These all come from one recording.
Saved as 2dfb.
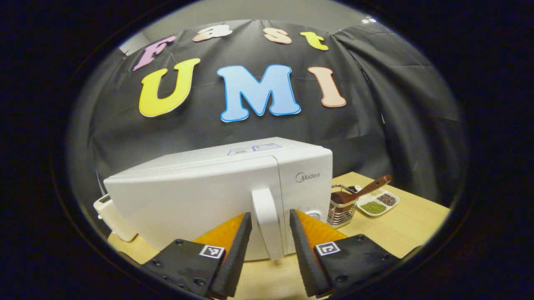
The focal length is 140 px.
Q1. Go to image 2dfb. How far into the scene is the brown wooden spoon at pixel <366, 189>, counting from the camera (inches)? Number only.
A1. 8.9

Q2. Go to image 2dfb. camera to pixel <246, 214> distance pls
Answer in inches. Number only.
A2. 5.4

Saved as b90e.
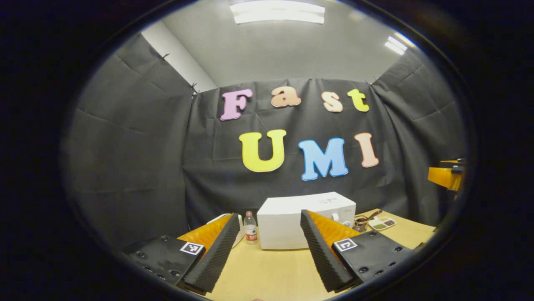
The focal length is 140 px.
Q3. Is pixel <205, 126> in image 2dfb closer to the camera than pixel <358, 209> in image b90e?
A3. Yep.

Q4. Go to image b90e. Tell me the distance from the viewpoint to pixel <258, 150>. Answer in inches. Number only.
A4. 38.4

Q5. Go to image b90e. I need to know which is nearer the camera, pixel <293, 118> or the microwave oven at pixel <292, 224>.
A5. microwave oven at pixel <292, 224>

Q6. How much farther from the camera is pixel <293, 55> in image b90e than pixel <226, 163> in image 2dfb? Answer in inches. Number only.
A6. 63.3

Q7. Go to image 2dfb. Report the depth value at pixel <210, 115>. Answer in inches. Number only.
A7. 19.5

